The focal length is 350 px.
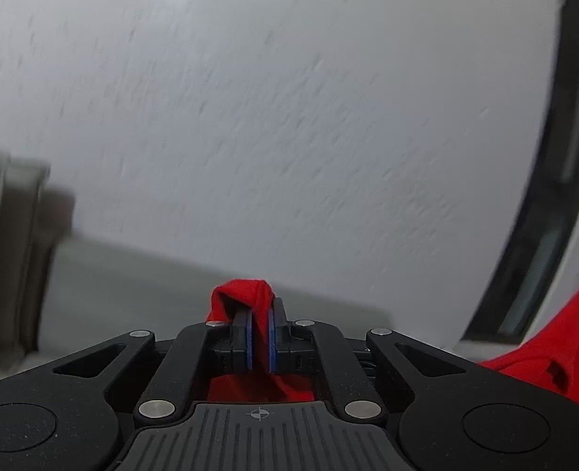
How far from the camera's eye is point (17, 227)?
2.007ft

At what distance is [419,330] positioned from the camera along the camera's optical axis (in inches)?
39.64

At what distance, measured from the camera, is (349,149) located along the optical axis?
81.5 centimetres

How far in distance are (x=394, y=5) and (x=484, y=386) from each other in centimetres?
91.7

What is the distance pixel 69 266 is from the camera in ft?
2.35

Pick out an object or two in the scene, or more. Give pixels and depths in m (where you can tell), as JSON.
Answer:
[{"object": "blurred white wall", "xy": [256, 120], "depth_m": 0.772}, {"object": "red garment", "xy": [241, 296]}]

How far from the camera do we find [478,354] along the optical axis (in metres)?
1.13

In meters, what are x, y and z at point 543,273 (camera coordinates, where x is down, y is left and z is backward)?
(0.158, -1.033, -1.137)

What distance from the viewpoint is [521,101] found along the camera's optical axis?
2.699ft

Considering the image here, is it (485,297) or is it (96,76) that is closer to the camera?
(96,76)

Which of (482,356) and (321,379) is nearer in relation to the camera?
(321,379)

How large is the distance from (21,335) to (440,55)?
1.28 m

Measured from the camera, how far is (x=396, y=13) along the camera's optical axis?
0.72 m

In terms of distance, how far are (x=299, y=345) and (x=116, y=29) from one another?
0.87 metres

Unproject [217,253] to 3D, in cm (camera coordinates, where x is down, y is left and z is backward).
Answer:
(4.6, 17.9, -86.0)

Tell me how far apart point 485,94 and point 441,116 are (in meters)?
0.17

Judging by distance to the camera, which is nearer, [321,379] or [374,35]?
[321,379]

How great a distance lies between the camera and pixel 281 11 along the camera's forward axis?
0.70 metres
